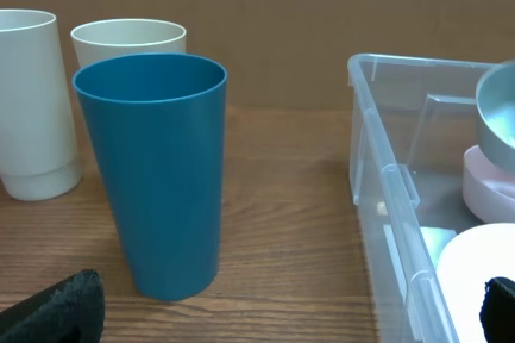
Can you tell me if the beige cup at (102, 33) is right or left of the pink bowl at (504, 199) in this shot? left
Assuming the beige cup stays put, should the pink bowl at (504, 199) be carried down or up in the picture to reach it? up
